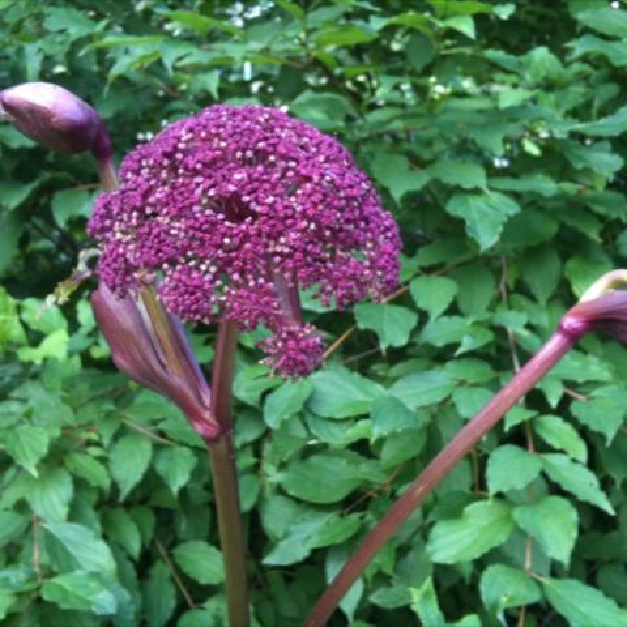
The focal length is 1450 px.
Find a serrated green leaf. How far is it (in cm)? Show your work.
Position in the image: (470, 533)
Opposite edges: (429, 554), (511, 512)
Span in pixels = √((511 − 429)² + (554 − 512)²) = 92 px
Real span ≈ 5.1 cm
Depth = focal length × real span / span in pixels = 1450 × 5.1 / 92 = 80.4 cm
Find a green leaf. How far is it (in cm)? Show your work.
Position in the image: (321, 478)
Opposite edges: (278, 481), (362, 474)
Span in pixels = √((362 − 278)² + (481 − 474)²) = 84 px
Real span ≈ 5.1 cm
Depth = focal length × real span / span in pixels = 1450 × 5.1 / 84 = 88.0 cm
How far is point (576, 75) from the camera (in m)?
1.019
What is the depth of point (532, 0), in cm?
112.9
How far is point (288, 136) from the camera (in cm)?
69.2
